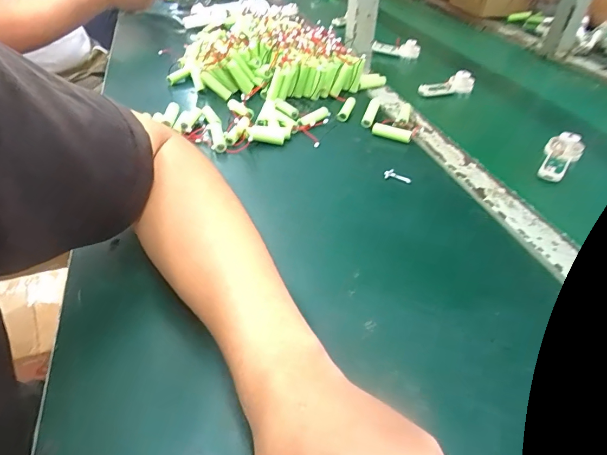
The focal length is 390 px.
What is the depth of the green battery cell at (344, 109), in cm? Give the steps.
Endpoints: (354, 97), (339, 121)
Actual size ≈ 4.0 cm
Size in pixels = √((354 - 339)² + (121 - 97)²) = 28 px
Distance = focal length × actual size / size in pixels = 390 × 4.0 / 28 = 55.7 cm
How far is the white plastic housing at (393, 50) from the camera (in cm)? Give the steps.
Endpoints: (371, 49), (420, 49)
Actual size ≈ 9.9 cm
Size in pixels = 420 - 371 = 49 px
Distance = focal length × actual size / size in pixels = 390 × 9.9 / 49 = 78.8 cm
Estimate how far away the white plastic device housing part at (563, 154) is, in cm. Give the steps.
Endpoints: (575, 133), (542, 180)
Actual size ≈ 6.9 cm
Size in pixels = √((575 - 542)² + (180 - 133)²) = 57 px
Distance = focal length × actual size / size in pixels = 390 × 6.9 / 57 = 47.2 cm
